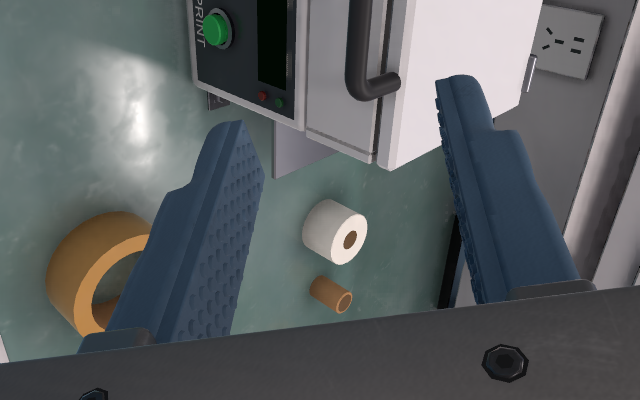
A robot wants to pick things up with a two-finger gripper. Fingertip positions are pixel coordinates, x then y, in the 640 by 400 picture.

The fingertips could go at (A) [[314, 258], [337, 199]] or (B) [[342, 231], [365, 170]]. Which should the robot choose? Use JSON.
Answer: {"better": "A", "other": "finger_hits_object"}

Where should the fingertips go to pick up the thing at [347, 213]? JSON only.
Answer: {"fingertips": [[314, 261], [348, 198]]}

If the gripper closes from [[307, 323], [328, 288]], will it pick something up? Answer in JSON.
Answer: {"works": false, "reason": "finger_hits_object"}

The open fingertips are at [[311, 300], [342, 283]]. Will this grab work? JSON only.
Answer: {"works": true}

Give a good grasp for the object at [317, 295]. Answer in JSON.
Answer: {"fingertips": [[316, 309], [337, 274]]}

